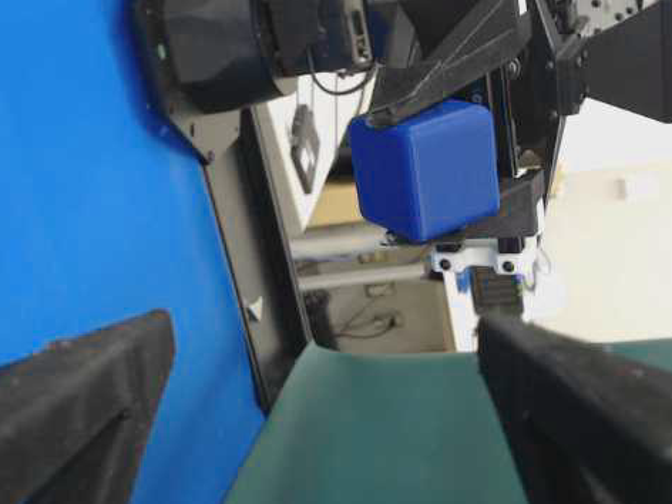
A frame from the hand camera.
Of the blue block at 426,170 and the spot at pixel 154,229, the lower depth value goes to the blue block at 426,170.
Taking depth into account, the blue block at 426,170 and the spot at pixel 154,229 are 43.1 centimetres apart.
A straight line from the spot at pixel 412,483 to the spot at pixel 353,9 would be 40.0 centimetres long.
